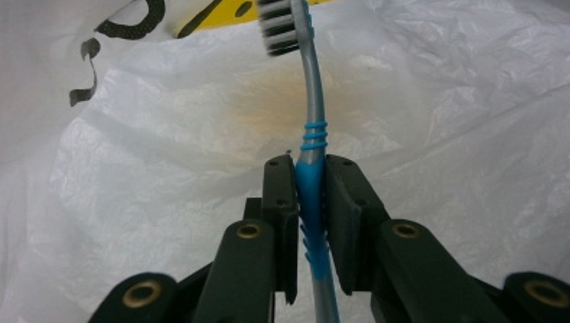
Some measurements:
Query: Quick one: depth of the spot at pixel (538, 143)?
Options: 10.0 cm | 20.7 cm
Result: 20.7 cm
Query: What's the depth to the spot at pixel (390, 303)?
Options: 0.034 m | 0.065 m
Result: 0.065 m
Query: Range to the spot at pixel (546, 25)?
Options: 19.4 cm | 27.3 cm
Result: 27.3 cm
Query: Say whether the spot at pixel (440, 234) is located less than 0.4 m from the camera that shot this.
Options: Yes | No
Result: Yes
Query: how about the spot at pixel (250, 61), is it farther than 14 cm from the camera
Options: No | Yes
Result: Yes
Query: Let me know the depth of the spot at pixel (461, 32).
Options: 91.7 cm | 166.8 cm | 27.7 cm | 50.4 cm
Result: 27.7 cm
